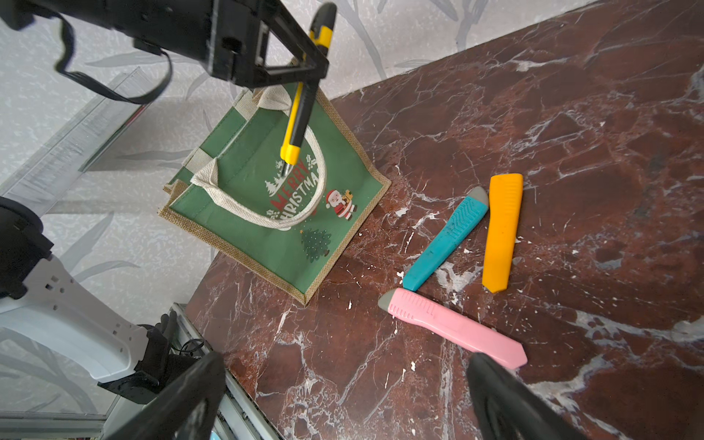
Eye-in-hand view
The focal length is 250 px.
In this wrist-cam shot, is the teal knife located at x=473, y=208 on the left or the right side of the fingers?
right

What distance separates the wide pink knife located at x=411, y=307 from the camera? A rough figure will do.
about 297 mm

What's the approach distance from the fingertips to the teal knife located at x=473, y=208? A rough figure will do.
about 226 mm

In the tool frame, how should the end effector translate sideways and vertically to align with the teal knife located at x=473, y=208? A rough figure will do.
right: 162 mm, down: 39 mm

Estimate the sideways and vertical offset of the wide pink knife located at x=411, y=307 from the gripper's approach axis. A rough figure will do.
right: 80 mm, down: 132 mm

